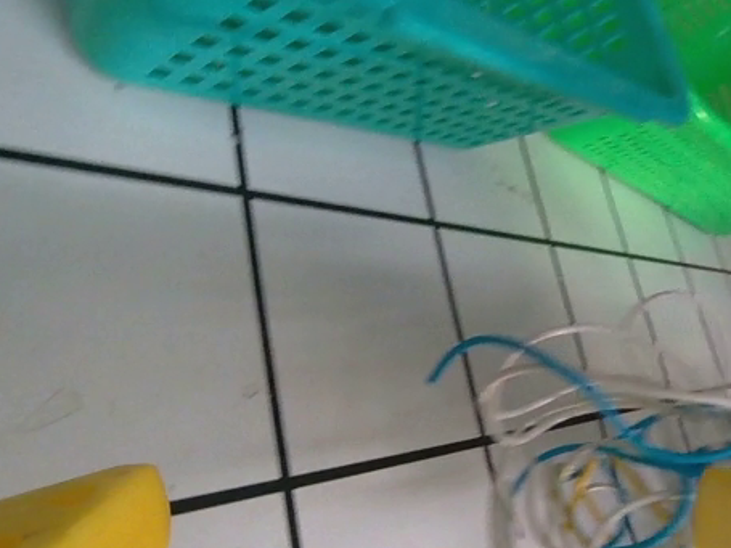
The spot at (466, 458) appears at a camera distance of 10.1 inches.
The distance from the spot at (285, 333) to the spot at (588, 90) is 5.1 inches.
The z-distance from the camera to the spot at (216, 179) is 8.8 inches.
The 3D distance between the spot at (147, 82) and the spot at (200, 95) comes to 0.7 inches.
